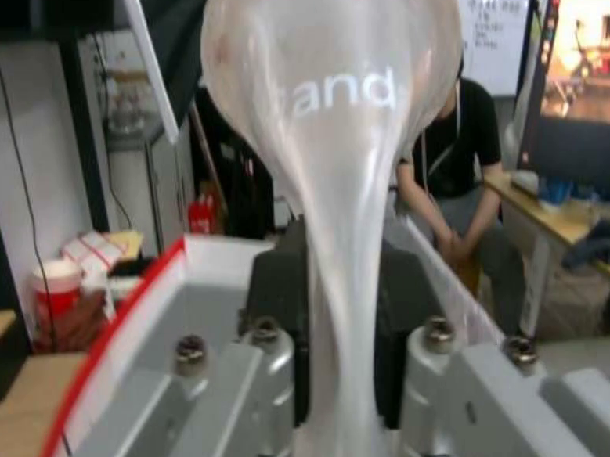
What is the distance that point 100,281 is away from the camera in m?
1.079

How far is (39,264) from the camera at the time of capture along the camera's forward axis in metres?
1.014

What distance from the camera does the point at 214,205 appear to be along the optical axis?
2.644 m

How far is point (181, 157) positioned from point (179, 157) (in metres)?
0.040

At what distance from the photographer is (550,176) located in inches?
43.41

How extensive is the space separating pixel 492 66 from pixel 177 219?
2.059 m

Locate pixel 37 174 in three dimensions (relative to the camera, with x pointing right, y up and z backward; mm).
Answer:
(-744, 113, -1031)

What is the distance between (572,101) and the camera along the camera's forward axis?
1.044 m

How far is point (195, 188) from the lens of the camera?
8.890 ft

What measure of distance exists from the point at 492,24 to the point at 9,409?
263.1cm

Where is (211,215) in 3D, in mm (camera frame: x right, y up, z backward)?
(-648, 65, -2590)

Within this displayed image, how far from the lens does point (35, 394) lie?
0.608 metres

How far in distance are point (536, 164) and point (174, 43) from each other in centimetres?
107.0

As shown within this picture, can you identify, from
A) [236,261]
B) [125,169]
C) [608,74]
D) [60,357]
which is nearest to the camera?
[236,261]

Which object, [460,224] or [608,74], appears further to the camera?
[460,224]

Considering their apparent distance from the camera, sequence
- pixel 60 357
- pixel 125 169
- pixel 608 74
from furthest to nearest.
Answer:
pixel 125 169, pixel 608 74, pixel 60 357

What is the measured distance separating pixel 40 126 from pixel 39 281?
334mm

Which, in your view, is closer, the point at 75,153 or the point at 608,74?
the point at 608,74

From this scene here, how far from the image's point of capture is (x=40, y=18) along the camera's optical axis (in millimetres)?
797

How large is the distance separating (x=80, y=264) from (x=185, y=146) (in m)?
1.432

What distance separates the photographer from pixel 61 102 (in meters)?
1.164

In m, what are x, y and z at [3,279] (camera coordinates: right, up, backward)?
(-0.635, -0.081, -0.776)

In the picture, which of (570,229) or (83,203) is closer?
(570,229)
